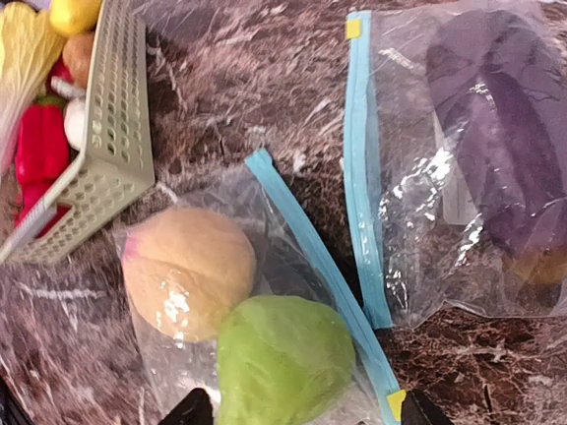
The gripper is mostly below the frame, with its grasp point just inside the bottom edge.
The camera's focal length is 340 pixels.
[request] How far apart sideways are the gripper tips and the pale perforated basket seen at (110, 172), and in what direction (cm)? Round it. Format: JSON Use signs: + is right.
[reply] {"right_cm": -15}
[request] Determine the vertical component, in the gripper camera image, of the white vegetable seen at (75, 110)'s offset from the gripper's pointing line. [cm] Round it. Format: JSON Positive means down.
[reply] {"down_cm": -9}
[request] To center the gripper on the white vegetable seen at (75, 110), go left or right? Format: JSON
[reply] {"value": "left"}
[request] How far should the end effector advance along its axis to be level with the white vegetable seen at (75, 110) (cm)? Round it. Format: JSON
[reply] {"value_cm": 24}
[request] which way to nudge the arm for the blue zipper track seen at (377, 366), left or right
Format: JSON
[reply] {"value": "right"}
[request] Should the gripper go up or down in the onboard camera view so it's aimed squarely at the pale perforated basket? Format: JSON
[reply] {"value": "up"}
